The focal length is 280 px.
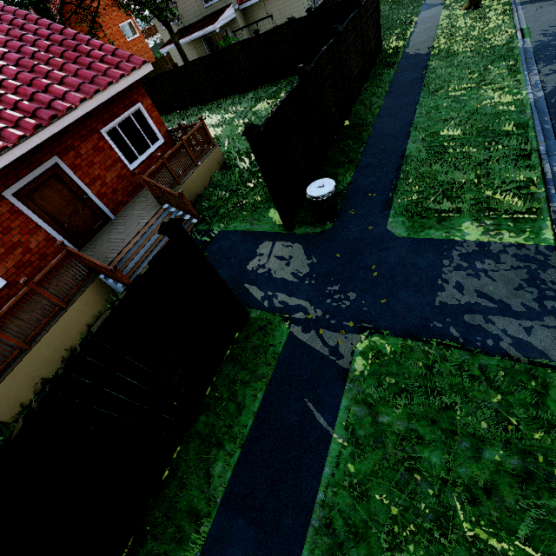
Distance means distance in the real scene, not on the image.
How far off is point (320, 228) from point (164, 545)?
20.6ft

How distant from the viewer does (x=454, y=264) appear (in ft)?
16.5

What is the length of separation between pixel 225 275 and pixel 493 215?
574cm

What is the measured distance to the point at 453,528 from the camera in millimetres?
2951

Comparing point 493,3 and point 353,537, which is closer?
point 353,537

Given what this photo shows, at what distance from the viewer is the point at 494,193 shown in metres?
5.82

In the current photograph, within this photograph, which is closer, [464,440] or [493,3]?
[464,440]

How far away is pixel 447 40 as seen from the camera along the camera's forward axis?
1186 cm

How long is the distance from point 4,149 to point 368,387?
370 inches

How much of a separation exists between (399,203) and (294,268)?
2.86 meters

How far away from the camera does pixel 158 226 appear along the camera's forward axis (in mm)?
8320

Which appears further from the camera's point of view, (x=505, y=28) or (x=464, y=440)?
(x=505, y=28)

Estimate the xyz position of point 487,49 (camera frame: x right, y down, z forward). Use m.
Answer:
(7.68, -8.38, 10.18)

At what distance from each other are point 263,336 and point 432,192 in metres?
5.01

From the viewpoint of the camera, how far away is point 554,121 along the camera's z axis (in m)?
6.68

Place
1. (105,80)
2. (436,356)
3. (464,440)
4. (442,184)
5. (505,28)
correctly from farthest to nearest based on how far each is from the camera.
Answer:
(505,28), (105,80), (442,184), (436,356), (464,440)

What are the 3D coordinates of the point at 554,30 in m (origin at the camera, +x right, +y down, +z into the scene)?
(9.41, -8.40, 9.45)

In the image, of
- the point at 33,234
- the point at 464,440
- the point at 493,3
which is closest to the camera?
the point at 464,440

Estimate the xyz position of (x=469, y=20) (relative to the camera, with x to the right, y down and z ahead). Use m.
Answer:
(8.58, -11.54, 12.45)

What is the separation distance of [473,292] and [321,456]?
3.53m

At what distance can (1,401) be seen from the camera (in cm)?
584

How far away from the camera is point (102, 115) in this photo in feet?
28.9

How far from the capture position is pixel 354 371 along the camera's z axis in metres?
4.39
